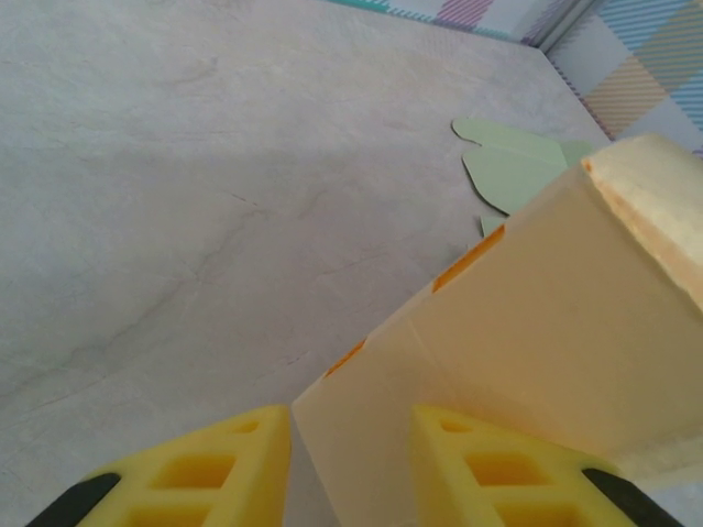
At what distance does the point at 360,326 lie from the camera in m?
0.278

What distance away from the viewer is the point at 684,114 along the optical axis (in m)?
0.608

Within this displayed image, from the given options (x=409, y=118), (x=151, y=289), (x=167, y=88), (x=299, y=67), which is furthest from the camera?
(x=409, y=118)

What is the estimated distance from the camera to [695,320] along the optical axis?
63mm

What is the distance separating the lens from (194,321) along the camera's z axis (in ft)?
0.762

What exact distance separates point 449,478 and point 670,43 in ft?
2.561

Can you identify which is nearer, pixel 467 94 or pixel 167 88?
pixel 167 88

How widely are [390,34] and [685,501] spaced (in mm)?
520

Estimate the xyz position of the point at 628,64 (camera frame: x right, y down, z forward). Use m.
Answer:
(0.421, -0.303, 0.655)

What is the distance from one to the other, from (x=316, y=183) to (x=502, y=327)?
0.852 ft

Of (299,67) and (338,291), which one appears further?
(299,67)

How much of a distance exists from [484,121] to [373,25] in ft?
0.550

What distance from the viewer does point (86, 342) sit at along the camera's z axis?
20.4 cm

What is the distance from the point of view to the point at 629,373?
0.227 ft

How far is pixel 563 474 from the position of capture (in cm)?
6.2

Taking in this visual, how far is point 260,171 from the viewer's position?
1.007 feet

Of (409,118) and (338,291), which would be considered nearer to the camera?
(338,291)

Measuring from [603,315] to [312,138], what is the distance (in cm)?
30.8

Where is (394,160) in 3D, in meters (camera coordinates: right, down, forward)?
(0.038, -0.091, 0.382)

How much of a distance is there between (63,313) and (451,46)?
0.537m

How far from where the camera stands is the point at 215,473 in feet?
0.236

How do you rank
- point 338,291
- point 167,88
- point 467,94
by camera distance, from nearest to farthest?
point 338,291 < point 167,88 < point 467,94

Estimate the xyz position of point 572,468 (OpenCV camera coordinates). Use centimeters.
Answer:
(3.3, 3.0, 6.4)
